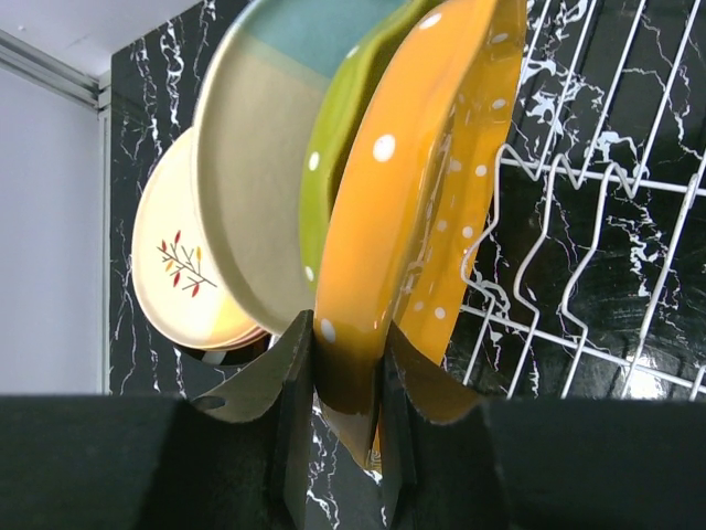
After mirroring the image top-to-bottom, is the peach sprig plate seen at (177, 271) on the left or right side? Left
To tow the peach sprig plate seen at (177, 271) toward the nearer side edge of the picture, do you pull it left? Yes
